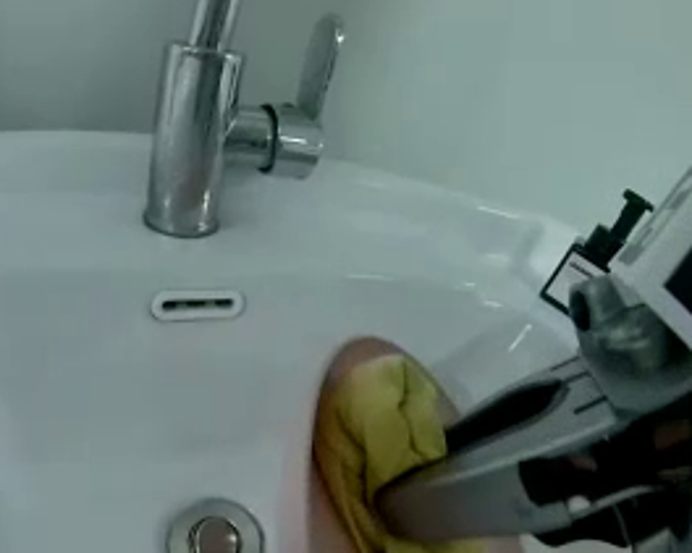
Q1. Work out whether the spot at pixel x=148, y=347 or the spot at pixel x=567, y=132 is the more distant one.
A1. Of the spot at pixel x=148, y=347 and the spot at pixel x=567, y=132, the camera is farther from the spot at pixel x=567, y=132.

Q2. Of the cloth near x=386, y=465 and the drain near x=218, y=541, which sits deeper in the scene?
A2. Looking at the cloth near x=386, y=465 and the drain near x=218, y=541, the one further back is the drain.

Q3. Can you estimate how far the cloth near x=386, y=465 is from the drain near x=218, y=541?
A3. Going straight from the drain near x=218, y=541 to the cloth near x=386, y=465 covers 14.4 centimetres.

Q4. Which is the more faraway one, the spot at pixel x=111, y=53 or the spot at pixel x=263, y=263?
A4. Of the pair the spot at pixel x=111, y=53 and the spot at pixel x=263, y=263, the one farther out is the spot at pixel x=111, y=53.

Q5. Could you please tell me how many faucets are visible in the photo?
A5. One faucet

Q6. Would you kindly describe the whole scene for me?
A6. A glossy white sink has a shiny metal faucet at the back, with an oval overflow opening and a round metal drain below it. A grey gripper reaches in from the right, with yellow, cloth-like material at its tip. The wall behind is plain and pale.

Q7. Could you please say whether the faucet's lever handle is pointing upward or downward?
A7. Pointing upward

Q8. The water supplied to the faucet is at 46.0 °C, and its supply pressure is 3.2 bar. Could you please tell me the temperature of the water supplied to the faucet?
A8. The water supplied to the faucet is at 46.0 °C.

